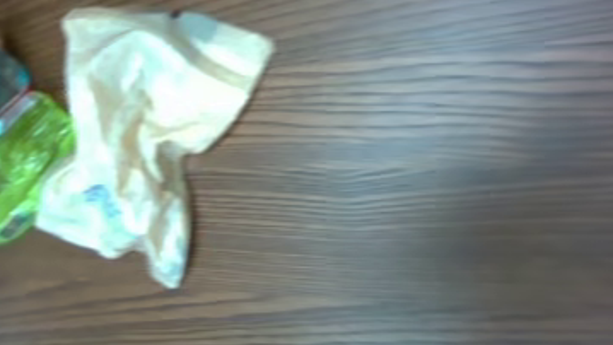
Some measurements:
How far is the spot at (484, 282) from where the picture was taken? The spot at (484, 282) sits about 37.6 cm away.
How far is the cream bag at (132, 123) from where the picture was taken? The cream bag at (132, 123) sits about 38.3 cm away.
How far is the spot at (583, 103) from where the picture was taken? The spot at (583, 103) sits about 35.6 cm away.
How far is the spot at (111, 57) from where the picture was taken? The spot at (111, 57) sits about 37.6 cm away.
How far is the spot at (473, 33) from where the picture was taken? The spot at (473, 33) sits about 36.8 cm away.
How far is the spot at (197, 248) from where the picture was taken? The spot at (197, 248) sits about 42.5 cm away.
